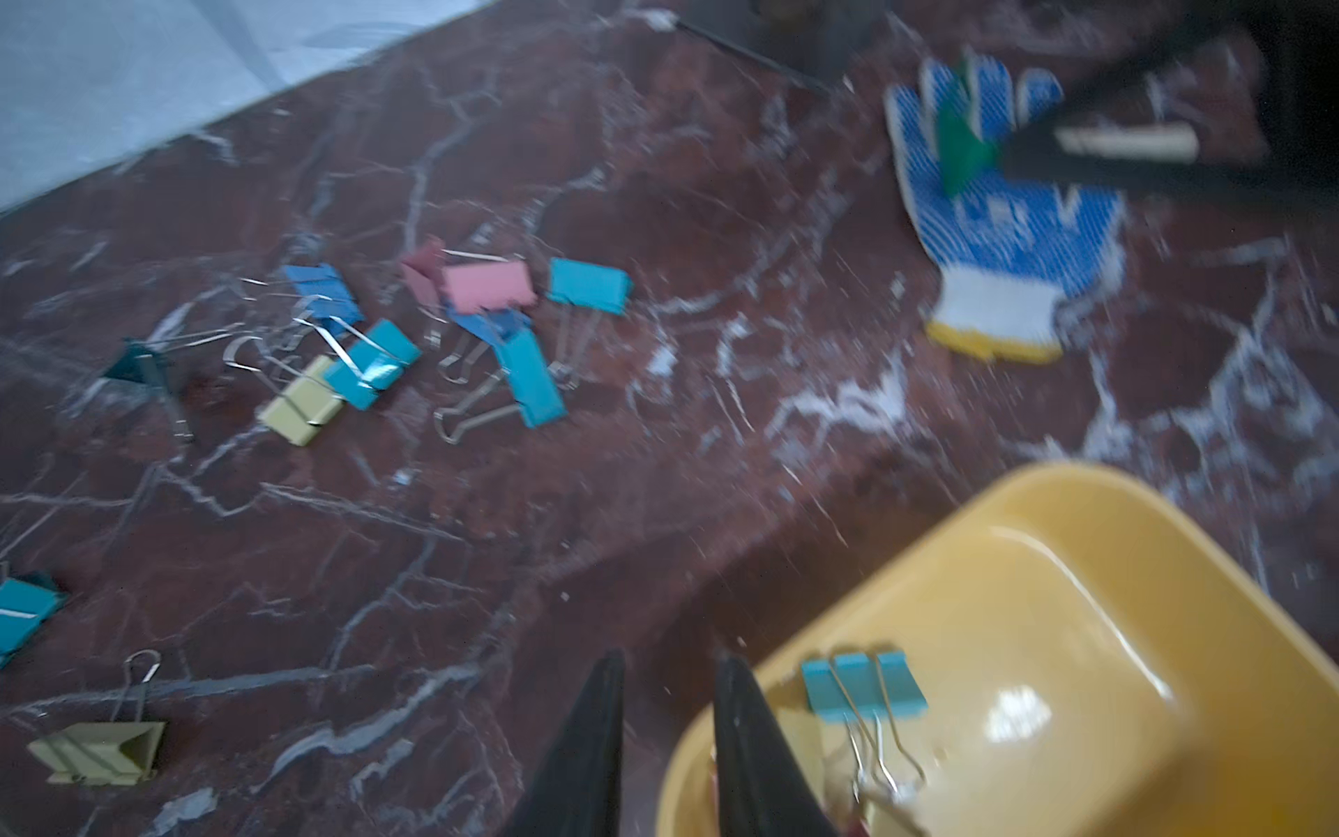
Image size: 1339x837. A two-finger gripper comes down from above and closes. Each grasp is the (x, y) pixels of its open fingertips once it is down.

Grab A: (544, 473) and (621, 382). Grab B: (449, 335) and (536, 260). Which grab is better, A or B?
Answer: B

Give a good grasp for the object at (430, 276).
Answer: [[469, 252], [484, 376]]

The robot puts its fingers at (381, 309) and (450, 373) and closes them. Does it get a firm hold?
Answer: No

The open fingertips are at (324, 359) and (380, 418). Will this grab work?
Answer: Yes

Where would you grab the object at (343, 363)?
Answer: [[317, 352], [388, 428]]

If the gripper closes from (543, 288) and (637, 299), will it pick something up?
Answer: Yes

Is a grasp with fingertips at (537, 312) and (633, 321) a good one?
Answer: No

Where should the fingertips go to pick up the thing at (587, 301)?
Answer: [[548, 259], [641, 319]]

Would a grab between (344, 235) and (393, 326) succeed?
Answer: No

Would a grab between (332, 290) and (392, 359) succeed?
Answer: No

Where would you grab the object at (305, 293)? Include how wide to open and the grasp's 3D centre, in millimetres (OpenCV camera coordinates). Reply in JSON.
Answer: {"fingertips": [[306, 259], [354, 352]], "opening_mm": 89, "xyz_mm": [-234, -72, 325]}

